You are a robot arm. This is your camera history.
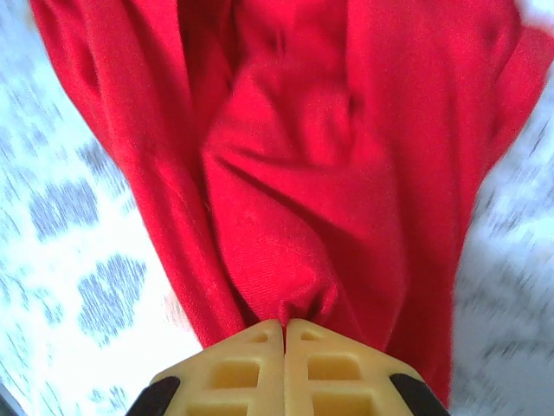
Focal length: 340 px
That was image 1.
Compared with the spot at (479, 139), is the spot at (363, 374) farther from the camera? no
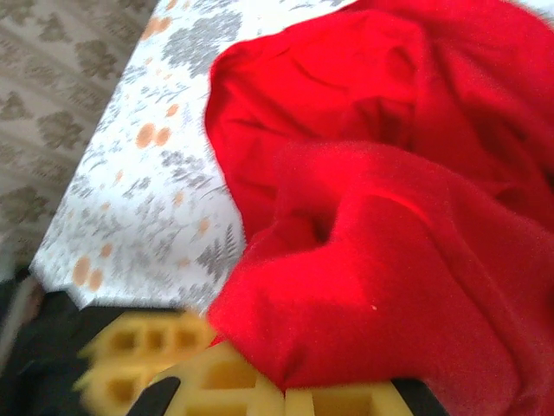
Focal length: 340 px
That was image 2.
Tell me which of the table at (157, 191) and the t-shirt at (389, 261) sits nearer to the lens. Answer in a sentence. The t-shirt is closest.
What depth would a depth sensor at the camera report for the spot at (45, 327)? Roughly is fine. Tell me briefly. 0.12 m, roughly.
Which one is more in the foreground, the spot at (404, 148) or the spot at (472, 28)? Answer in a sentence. The closer one is the spot at (404, 148).
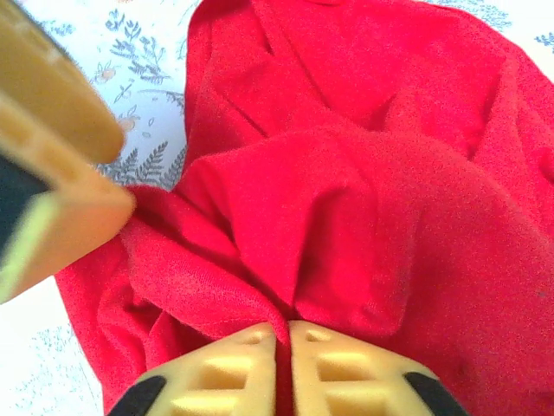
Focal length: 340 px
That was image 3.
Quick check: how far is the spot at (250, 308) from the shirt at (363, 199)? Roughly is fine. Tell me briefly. Looks like 0.04 m.
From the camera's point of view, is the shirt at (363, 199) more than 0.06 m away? yes
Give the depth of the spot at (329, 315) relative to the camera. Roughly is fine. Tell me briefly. About 0.10 m from the camera.
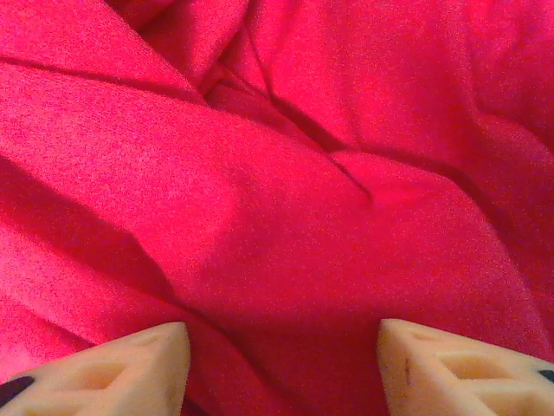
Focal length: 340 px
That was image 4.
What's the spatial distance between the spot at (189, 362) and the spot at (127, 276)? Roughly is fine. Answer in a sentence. My estimate is 0.03 m.
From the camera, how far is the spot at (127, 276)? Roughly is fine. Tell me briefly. Roughly 0.09 m from the viewpoint.
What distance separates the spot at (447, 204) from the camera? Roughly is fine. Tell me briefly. Around 0.11 m.
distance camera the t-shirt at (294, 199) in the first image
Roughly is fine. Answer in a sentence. The camera is 0.15 m from the t-shirt at (294, 199) in the first image.
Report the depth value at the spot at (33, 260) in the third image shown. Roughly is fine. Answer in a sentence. I'd estimate 0.07 m.
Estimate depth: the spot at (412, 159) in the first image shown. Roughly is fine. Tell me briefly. Close to 0.17 m.
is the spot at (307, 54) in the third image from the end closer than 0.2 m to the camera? no
